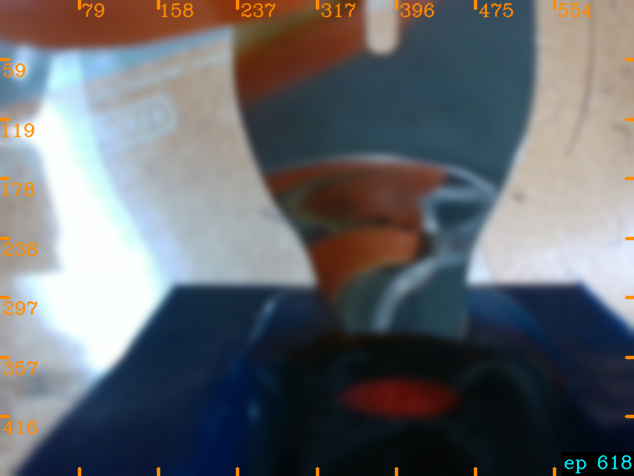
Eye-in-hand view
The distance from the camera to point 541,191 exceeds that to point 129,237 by 13.4 centimeters.
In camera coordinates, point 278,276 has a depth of 28.6 centimeters.
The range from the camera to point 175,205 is 26.1 centimeters.
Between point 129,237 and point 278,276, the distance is 7.1 centimeters.
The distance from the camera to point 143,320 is 25.4 centimeters.
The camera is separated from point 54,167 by 23.6 centimeters.
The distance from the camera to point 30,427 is 23.1 centimeters.
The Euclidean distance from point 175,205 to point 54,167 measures 4.9 centimeters.
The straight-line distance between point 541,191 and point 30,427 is 30.9 centimeters.
